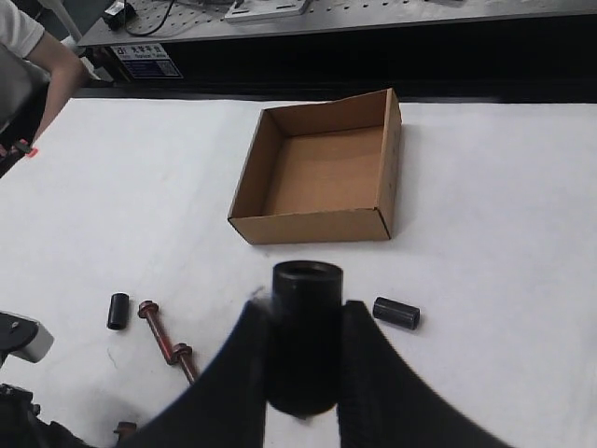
Prompt: Let me know the depth of the held sleeve at (306,350). Give it in centimeters. Digits only.
Response: 10.5

Prompt: How far does the spot at pixel (392,133) sit from the held sleeve at (306,350)? Give it in centimeters. Digits only.
Response: 35.8

Prompt: Work out how far the spot at pixel (44,105) is from the camera's viewpoint. Give it in centimeters. Digits only.
Response: 112.2

Prompt: Give me the range from the camera to the spot at pixel (507,341). Give it in centimeters. Digits only.
Response: 32.7

Prompt: Along the viewing direction, how far away is the spot at pixel (392,133)? Give it in centimeters. Digits only.
Response: 43.7

Prompt: which one is more distant the spot at pixel (565,29) or the spot at pixel (406,402)
Response: spot at pixel (565,29)

Prompt: i need the depth for the spot at pixel (472,397)
Give it in centimeters. Digits only.
Response: 31.4

Prompt: how far away is the spot at pixel (206,259) from the camera in this shot
Give it in centimeters. Digits only.
Response: 47.5

